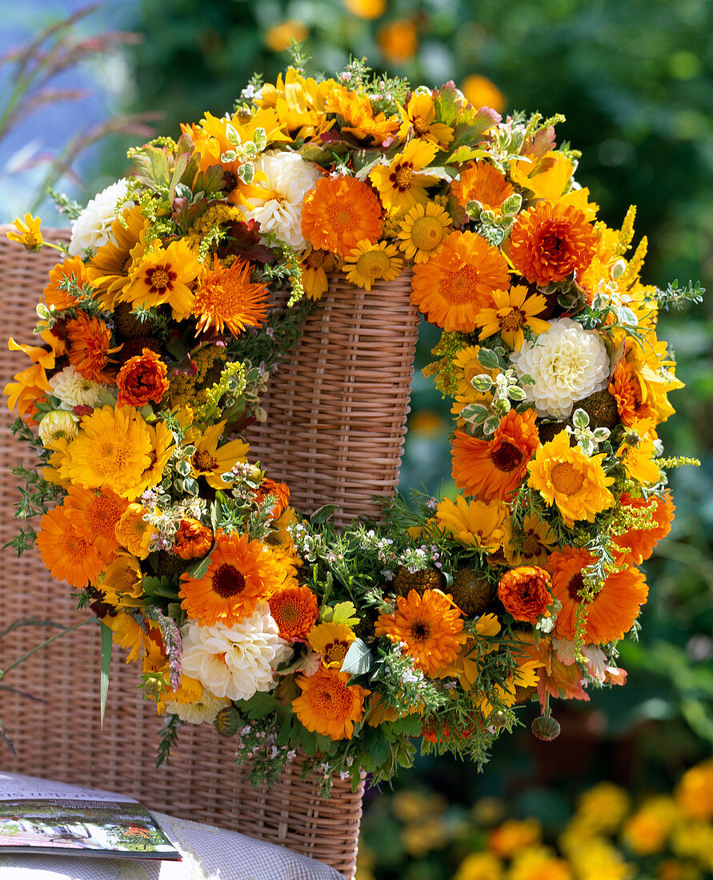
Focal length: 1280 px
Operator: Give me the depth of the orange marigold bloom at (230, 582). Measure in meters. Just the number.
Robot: 0.730
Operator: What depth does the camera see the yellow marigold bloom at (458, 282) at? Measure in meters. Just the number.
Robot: 0.776
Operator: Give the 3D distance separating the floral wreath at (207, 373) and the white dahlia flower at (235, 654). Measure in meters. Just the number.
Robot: 0.171
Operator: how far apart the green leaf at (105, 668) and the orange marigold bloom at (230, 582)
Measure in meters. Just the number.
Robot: 0.097
